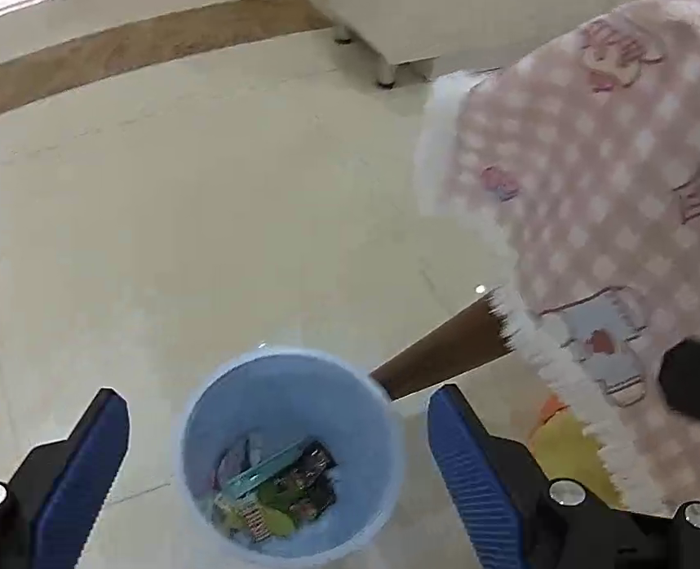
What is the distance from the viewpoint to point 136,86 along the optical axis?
1.102 m

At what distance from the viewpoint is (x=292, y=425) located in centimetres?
70.6

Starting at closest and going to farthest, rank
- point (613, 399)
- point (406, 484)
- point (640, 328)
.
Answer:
1. point (640, 328)
2. point (613, 399)
3. point (406, 484)

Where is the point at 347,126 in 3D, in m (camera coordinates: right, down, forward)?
(-0.001, -0.369, 1.140)

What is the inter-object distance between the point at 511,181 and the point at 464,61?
45.29 inches

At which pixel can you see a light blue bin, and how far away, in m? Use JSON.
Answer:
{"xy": [288, 455], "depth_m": 0.718}

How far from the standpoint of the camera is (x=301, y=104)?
3.790ft

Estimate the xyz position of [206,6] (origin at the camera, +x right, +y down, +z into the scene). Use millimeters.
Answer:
(-425, -869, 1349)

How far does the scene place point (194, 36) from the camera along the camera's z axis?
1.249 metres

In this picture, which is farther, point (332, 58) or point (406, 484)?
point (332, 58)

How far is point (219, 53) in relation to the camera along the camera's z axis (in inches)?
47.89

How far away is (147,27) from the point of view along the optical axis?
1.248 metres

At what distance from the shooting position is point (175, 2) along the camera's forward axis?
1.342m

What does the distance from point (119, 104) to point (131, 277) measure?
505 millimetres

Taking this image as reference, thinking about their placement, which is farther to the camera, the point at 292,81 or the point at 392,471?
the point at 292,81

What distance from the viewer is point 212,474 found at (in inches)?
25.34

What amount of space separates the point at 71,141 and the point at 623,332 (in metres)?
1.107

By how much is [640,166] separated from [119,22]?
150.7 centimetres
